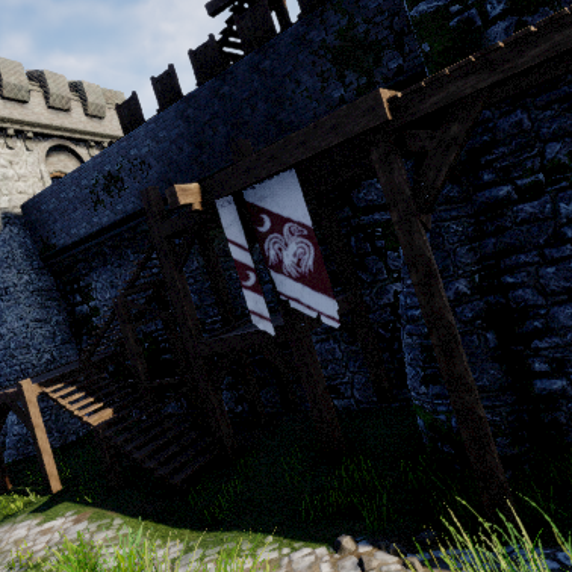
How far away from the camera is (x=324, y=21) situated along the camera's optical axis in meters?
11.6

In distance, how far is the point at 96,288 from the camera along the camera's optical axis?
1919 centimetres

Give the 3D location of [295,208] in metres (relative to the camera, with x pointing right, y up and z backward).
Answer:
(0.13, 1.33, -8.00)

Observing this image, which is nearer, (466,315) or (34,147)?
(466,315)

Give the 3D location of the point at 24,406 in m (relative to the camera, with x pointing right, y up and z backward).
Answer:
(-7.27, -3.28, -13.15)

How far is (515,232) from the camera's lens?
796 cm

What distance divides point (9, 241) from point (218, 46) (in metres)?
11.6

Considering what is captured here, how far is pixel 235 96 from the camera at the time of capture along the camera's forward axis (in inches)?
526

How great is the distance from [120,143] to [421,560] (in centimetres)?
1476

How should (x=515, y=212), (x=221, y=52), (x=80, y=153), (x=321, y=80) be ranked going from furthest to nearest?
(x=80, y=153) > (x=221, y=52) > (x=321, y=80) > (x=515, y=212)

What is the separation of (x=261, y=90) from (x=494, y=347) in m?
8.92

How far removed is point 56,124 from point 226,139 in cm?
1325

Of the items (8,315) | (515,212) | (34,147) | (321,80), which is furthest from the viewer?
(34,147)

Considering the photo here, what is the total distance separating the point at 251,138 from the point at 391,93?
7.38m

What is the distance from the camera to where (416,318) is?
8.70 metres

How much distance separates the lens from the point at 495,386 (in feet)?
26.5

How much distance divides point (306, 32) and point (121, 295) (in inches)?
337

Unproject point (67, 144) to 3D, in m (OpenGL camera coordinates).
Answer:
(-11.17, 7.27, -23.33)

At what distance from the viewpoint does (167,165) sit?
15.2 metres

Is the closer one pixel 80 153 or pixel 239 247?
pixel 239 247

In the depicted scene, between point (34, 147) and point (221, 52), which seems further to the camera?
point (34, 147)

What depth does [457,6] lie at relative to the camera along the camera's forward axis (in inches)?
324

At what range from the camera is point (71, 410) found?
12.8 meters
